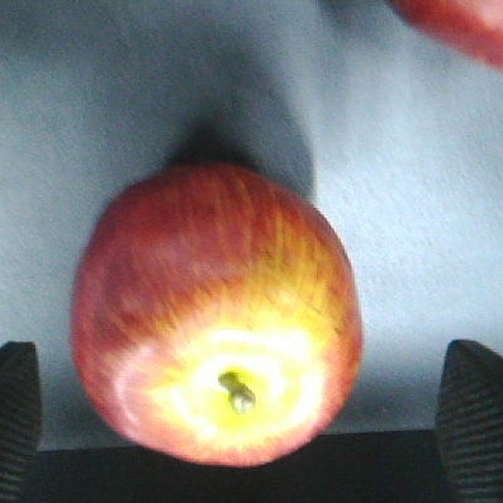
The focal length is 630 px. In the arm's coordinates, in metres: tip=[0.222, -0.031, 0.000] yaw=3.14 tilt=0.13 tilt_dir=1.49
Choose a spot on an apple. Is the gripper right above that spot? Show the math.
Apple: at (204, 300)
Spot straight below the gripper: (240, 333)
Gap right in the image ≈ -0.008 m
Gap up in the image ≈ 0.005 m
Image right, in the arm's axes = (cos(yaw), sin(yaw)) = (cos(3.14), sin(3.14)) = (-1.000, 0.002)
Image up, in the arm's axes = (-sin(yaw), cos(yaw)) = (-0.002, -1.000)
Move = gap right × image right + gap up × image up = -0.008 × (-1.000, 0.002) + 0.005 × (-0.002, -1.000) = (0.008, -0.005) m
Target = tip + move = (0.222, -0.031) + (0.008, -0.005) = (0.230, -0.036) m
Length of the move = √(0.008² + (-0.005)²) = 0.009 m
Lined up (within 0.02 m)? 0.009 < 0.02, so yes
